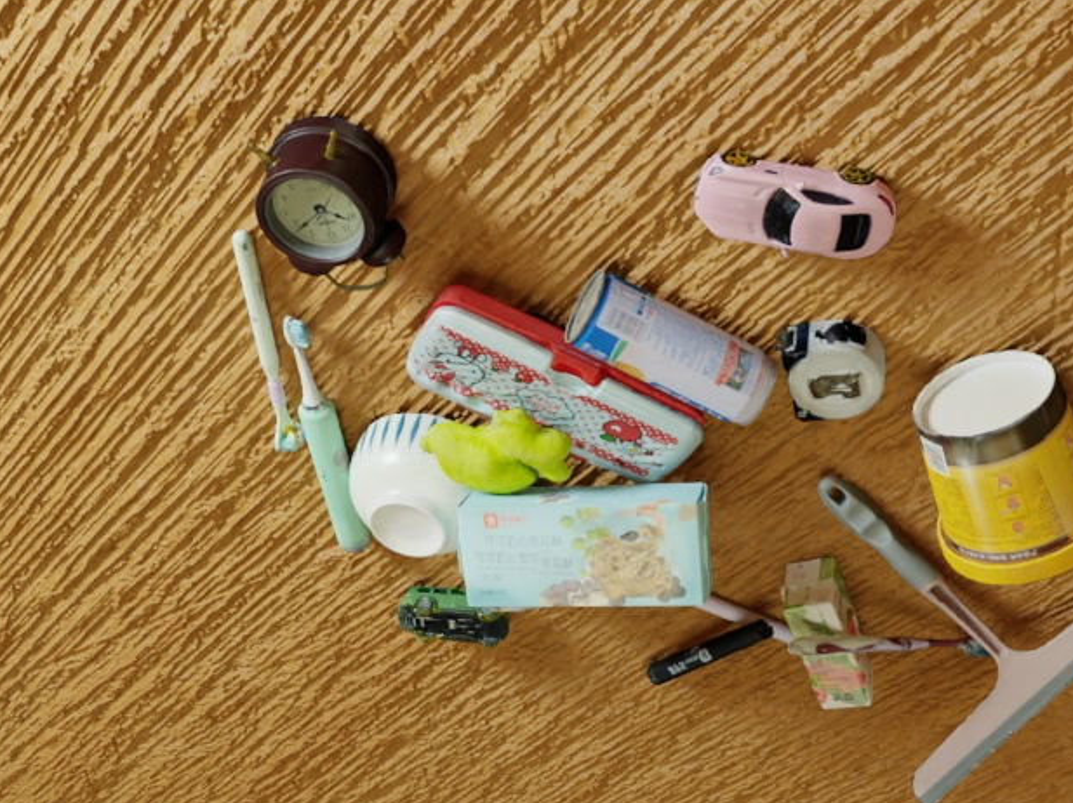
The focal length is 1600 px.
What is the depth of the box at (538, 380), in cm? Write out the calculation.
Endpoints: (419, 326), (696, 450)
Actual size ≈ 20.4 cm
Size in the image = √((696 - 419)² + (450 - 326)²) = 303 px
Depth = focal length × actual size / size in the image = 1600 × 20.4 / 303 = 107.7 cm
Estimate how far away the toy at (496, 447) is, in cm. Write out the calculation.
Endpoints: (439, 465), (570, 440)
Actual size ≈ 9.1 cm
Size in the image = √((570 - 439)² + (465 - 440)²) = 133 px
Depth = focal length × actual size / size in the image = 1600 × 9.1 / 133 = 109.5 cm
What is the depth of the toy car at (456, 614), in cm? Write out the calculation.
Endpoints: (397, 608), (509, 622)
Actual size ≈ 9.1 cm
Size in the image = √((509 - 397)² + (622 - 608)²) = 113 px
Depth = focal length × actual size / size in the image = 1600 × 9.1 / 113 = 128.8 cm
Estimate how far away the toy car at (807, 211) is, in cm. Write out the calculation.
Endpoints: (694, 191), (894, 221)
Actual size ≈ 12.3 cm
Size in the image = √((894 - 694)² + (221 - 191)²) = 202 px
Depth = focal length × actual size / size in the image = 1600 × 12.3 / 202 = 97.4 cm
